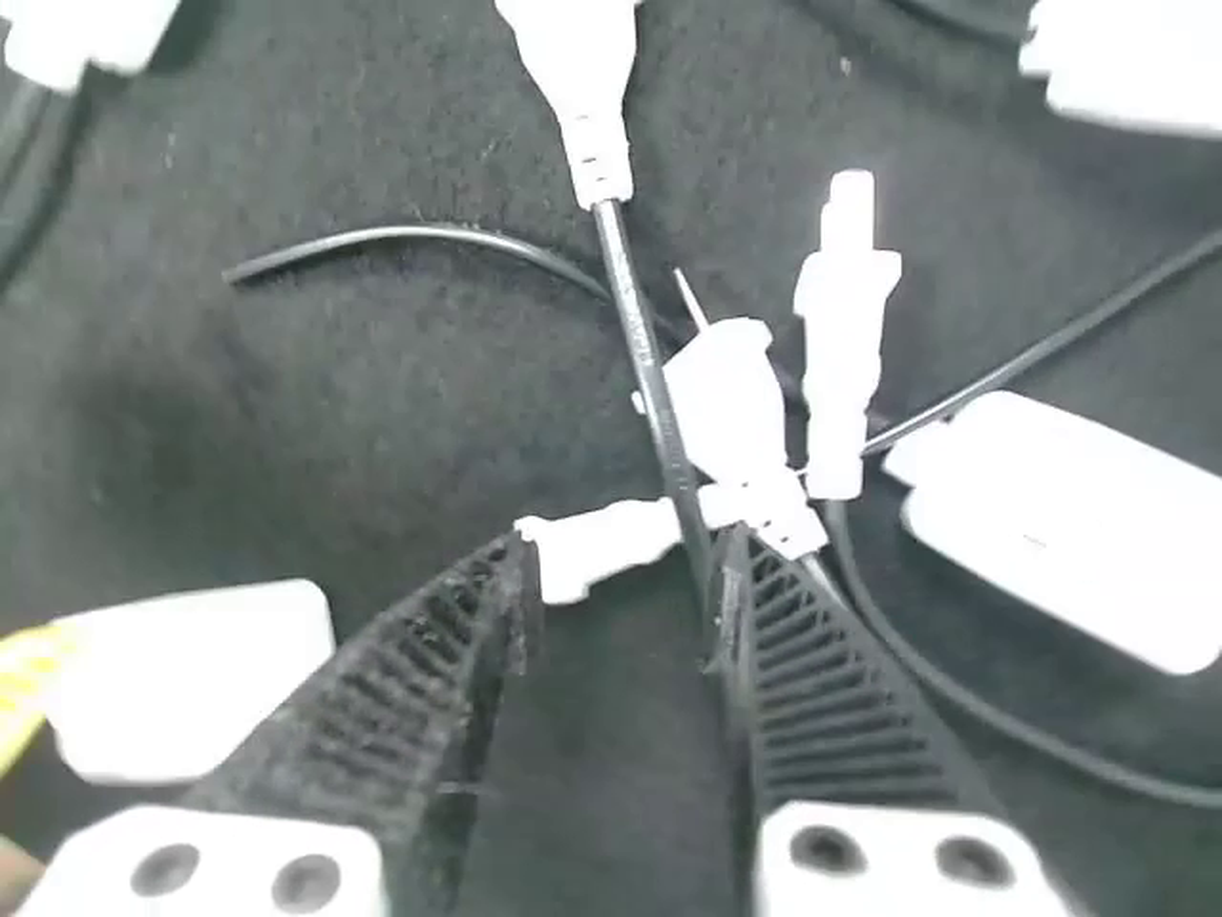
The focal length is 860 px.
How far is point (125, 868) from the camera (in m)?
0.07
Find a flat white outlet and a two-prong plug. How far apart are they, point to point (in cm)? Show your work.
Flat white outlet: at (1070, 518), depth ≈ 13.6 cm
Two-prong plug: at (736, 402), depth ≈ 14.9 cm
Gap across the image ≈ 5.3 cm
Depth gap = 14.9 − 13.6 = 1.3 cm
Total distance = √(gap across the image² + depth gap²) = √(5.3² + 1.3²) = 5.5 cm
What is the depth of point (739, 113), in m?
0.15
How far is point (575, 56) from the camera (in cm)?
14.3
